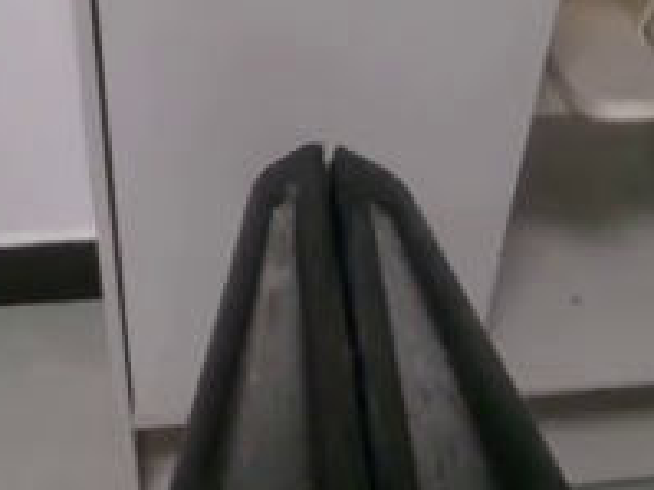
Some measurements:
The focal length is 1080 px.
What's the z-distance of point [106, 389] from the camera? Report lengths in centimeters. 95.0
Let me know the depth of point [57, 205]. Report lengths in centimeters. 95.2
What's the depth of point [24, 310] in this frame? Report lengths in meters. 1.003
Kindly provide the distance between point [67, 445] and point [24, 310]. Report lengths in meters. 0.159
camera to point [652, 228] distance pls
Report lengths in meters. 0.944
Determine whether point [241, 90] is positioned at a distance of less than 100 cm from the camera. yes
